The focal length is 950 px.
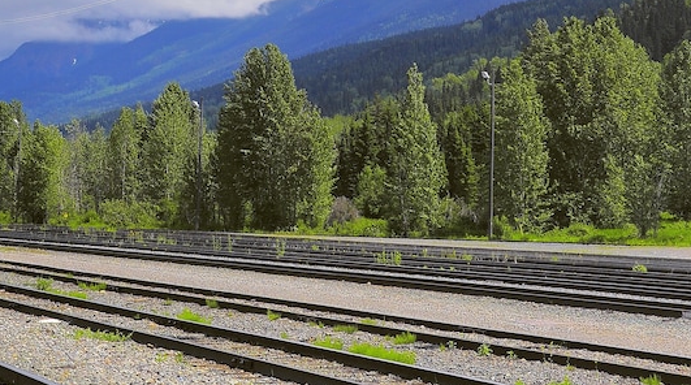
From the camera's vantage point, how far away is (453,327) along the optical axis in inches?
627

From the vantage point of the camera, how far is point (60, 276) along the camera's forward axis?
85.1 feet

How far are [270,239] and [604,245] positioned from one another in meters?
16.9

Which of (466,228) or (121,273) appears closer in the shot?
(121,273)

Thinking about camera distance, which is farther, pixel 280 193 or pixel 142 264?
pixel 280 193

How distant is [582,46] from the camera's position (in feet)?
228

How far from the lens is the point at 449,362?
1288 centimetres

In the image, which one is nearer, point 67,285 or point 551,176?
point 67,285

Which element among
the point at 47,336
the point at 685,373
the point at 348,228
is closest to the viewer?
the point at 685,373

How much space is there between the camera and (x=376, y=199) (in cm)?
7395

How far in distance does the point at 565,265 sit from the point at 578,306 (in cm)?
1277

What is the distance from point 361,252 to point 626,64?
3968 cm

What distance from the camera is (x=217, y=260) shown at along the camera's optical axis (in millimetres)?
32592

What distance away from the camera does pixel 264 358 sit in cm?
1286

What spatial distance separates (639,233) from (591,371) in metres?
44.5

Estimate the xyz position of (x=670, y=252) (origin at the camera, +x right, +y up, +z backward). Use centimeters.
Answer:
(1398, -259, -4272)

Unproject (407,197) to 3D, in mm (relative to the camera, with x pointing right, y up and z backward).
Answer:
(3719, -262, -58017)

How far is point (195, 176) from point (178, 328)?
182 ft

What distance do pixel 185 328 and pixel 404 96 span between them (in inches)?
1928

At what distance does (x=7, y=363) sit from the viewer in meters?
12.0

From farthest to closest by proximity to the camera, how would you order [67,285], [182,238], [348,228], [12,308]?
[348,228] > [182,238] > [67,285] > [12,308]

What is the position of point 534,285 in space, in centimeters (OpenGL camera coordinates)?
(505, -250, -2634)

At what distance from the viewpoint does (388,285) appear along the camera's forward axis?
2540cm
